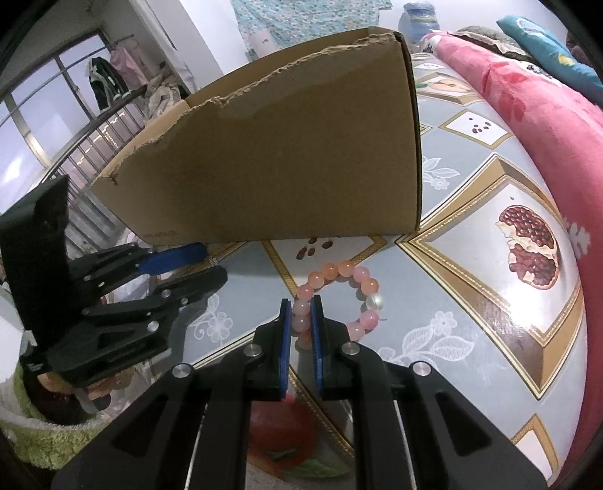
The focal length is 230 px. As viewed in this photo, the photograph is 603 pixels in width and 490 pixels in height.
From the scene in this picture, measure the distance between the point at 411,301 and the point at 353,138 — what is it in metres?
0.086

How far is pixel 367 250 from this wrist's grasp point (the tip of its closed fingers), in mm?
55

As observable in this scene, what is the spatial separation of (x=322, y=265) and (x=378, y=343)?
60mm

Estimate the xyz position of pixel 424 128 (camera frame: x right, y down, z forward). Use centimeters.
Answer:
(12.9, -12.4, 19.0)

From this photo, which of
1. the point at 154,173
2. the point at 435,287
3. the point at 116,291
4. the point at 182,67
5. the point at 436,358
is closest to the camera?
the point at 436,358

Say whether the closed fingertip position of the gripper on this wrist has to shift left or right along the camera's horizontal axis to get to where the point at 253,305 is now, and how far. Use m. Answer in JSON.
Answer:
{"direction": "left", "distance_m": 0.031}

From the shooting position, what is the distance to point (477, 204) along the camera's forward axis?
0.399 feet

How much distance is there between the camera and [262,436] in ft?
0.309

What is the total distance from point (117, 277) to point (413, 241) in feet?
0.714

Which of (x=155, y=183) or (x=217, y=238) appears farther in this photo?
(x=217, y=238)

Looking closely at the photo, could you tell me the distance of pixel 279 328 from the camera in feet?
0.316

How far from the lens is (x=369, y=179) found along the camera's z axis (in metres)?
0.107

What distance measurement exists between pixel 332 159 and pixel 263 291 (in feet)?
0.307

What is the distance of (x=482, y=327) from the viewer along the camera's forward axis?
84 mm

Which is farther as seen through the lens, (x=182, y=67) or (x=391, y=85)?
(x=182, y=67)

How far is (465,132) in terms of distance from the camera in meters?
0.163

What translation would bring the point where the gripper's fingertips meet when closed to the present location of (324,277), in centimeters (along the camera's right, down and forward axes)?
(1.4, -1.9, 0.9)

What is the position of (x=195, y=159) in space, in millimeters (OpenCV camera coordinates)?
(-59, -51, 115)

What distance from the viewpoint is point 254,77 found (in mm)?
245

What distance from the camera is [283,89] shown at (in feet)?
0.248

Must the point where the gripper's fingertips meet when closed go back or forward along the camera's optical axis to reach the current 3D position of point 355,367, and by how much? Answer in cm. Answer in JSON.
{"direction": "back", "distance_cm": 5.8}

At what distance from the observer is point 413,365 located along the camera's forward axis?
0.065 m

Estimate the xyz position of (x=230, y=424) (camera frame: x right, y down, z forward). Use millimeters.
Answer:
(-18, 46, 46)

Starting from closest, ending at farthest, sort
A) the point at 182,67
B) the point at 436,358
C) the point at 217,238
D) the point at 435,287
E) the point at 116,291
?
the point at 436,358 → the point at 435,287 → the point at 217,238 → the point at 116,291 → the point at 182,67

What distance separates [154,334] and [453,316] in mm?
154

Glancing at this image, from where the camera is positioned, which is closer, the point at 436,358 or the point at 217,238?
the point at 436,358

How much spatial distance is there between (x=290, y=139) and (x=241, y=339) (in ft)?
0.383
